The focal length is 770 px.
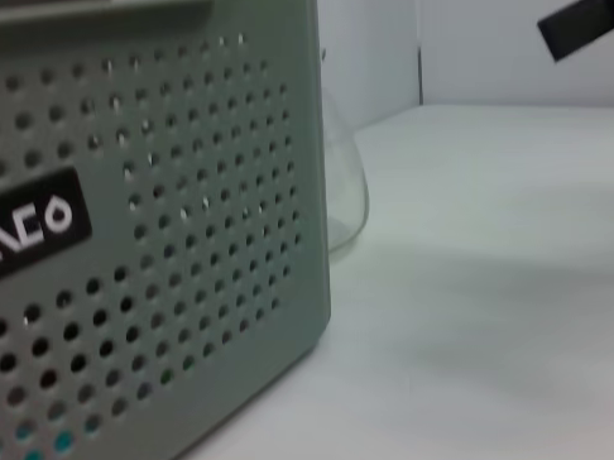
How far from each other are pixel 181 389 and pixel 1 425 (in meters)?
0.067

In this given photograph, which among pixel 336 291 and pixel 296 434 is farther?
pixel 336 291

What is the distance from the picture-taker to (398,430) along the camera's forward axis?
11.32 inches

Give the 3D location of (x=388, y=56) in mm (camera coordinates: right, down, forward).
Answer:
(88, -188, 829)

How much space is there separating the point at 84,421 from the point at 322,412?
101mm

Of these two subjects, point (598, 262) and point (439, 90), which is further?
point (439, 90)

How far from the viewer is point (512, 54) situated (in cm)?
82.0

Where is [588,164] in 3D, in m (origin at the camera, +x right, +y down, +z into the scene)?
(0.217, -0.050, 0.591)

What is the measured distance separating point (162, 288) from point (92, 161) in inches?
2.00

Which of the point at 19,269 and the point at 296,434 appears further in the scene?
the point at 296,434

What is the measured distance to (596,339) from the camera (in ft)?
1.102

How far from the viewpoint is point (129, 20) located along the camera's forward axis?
8.98 inches

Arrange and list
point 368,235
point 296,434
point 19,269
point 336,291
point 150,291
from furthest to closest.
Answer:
point 368,235, point 336,291, point 296,434, point 150,291, point 19,269

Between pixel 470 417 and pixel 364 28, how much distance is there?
1.857 feet

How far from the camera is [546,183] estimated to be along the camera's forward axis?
0.556m

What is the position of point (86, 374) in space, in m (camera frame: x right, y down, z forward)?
(-0.066, 0.044, 0.235)

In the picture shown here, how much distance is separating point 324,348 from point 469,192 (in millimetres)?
243

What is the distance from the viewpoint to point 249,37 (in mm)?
275

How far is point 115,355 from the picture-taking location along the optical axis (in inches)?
9.57

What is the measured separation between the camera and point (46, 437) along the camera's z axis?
8.94 inches

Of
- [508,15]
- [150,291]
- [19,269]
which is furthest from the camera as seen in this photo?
[508,15]

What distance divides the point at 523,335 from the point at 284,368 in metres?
0.110

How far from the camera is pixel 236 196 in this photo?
0.281 m
